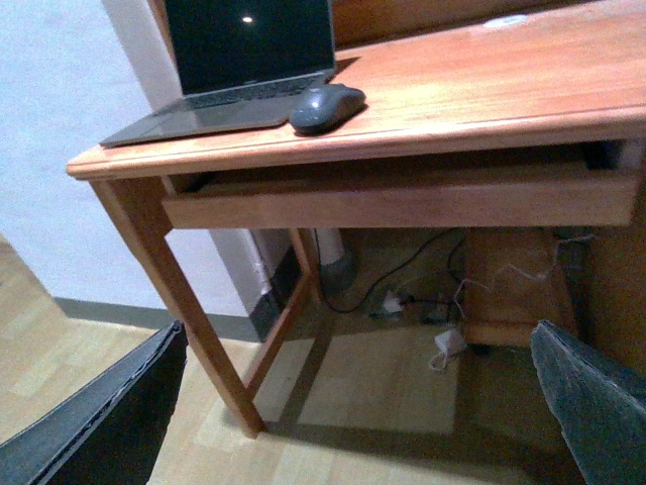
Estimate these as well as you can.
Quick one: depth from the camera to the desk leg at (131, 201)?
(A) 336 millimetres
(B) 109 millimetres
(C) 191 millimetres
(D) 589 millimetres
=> (D) 589 millimetres
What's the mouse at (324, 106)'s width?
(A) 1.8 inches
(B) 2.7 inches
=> (A) 1.8 inches
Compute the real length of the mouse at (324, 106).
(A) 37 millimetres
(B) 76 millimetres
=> (B) 76 millimetres
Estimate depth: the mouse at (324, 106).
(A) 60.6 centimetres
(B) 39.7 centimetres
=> (B) 39.7 centimetres
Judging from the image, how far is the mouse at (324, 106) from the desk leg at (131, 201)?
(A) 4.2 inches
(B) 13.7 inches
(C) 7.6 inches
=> (B) 13.7 inches
